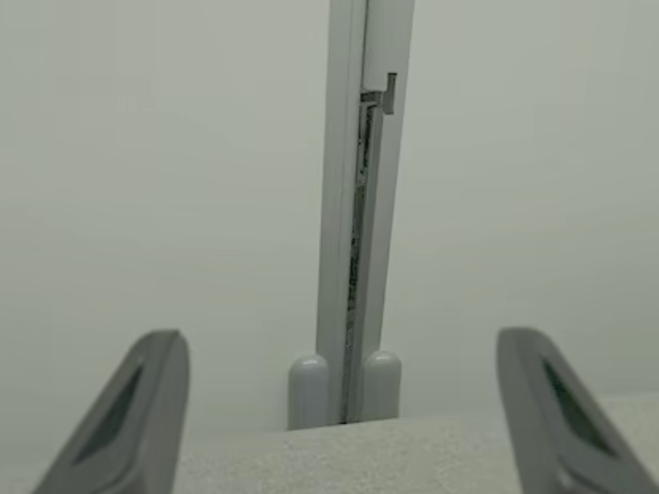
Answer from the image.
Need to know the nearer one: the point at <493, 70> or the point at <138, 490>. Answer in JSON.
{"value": "point at <138, 490>"}
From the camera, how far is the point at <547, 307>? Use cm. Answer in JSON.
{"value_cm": 78.3}
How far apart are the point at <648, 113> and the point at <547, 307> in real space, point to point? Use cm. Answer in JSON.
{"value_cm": 21.2}
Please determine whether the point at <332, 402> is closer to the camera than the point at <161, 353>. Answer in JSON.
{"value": false}
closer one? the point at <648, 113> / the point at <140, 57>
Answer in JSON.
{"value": "point at <140, 57>"}
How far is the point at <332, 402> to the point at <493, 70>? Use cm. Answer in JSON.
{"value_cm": 34.2}
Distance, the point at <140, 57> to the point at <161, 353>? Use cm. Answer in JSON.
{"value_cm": 54.0}
